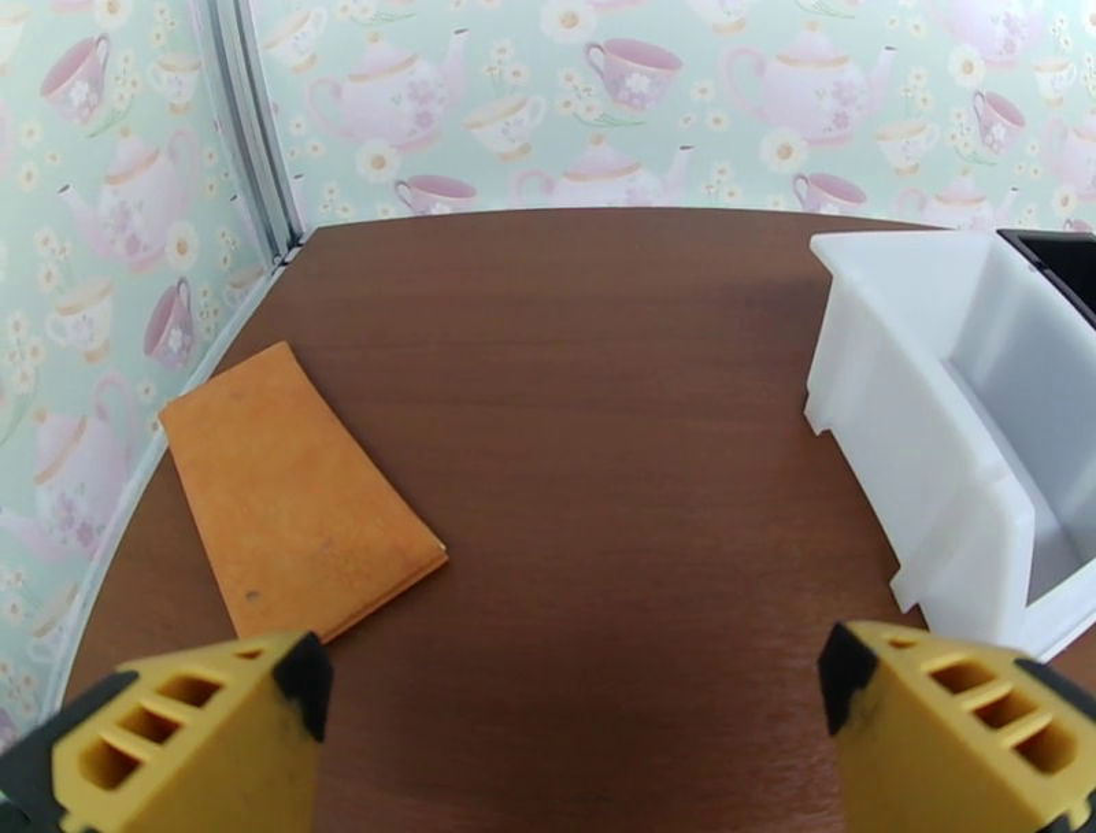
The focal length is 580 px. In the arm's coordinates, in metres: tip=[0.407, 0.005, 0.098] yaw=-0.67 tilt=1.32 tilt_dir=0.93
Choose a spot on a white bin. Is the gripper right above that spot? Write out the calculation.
White bin: at (991, 496)
Going straight down, the gripper lands at: (595, 768)
Offset right in the picture: about 0.116 m
Offset up in the picture: about 0.036 m
Picture right, in the arm's axes = (cos(yaw), sin(yaw)) = (cos(-0.67), sin(-0.67)) = (0.784, -0.621)
Picture up, in the arm's axes = (-sin(yaw), cos(yaw)) = (0.621, 0.784)
Move = offset right * picture right + offset up * picture up = 0.116 * (0.784, -0.621) + 0.036 * (0.621, 0.784) = (0.113, -0.044) m
Target = tip + move = (0.407, 0.005) + (0.113, -0.044) = (0.520, -0.039) m
Length of the move = sqrt(0.113^2 + (-0.044)^2) = 0.121 m
Lined up (within 0.02 m)? 0.121 >= 0.02, so no
